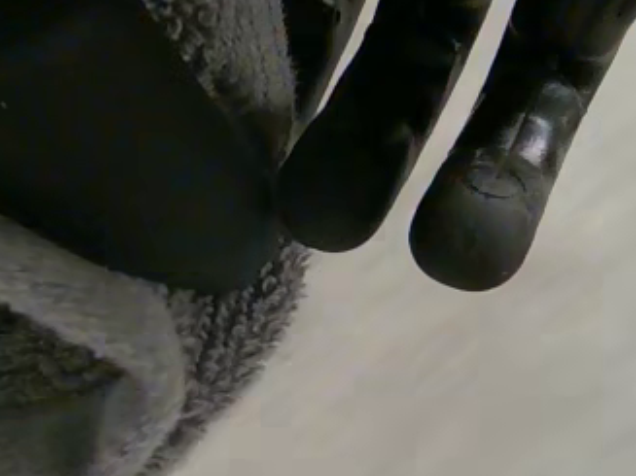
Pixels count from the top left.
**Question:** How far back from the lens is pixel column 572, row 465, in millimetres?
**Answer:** 552

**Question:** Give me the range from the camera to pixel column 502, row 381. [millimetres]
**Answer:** 561

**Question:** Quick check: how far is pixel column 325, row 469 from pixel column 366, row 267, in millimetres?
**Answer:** 151

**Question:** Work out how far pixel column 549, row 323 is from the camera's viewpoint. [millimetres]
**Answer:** 567

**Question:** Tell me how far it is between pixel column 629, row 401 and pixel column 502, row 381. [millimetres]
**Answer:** 88

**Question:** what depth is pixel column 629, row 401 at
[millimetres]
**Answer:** 561

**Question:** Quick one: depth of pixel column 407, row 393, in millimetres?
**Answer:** 561

